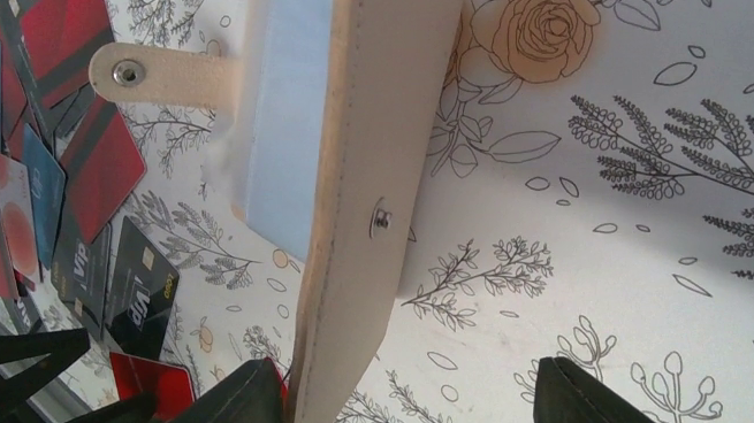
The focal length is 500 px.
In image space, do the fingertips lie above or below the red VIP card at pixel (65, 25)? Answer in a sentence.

The fingertips appear below the red VIP card at pixel (65, 25) in the image.

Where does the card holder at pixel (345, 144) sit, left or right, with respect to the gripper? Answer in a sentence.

Pretty sure it's left.

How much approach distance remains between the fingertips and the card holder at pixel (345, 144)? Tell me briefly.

The card holder at pixel (345, 144): 0.5 in.

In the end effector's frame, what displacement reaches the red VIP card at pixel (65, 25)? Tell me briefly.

7.5 in left, 1.9 in up and 8.0 in forward, gripper frame.

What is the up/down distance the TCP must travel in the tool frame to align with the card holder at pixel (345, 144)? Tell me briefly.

Looks like 1.7 in up.

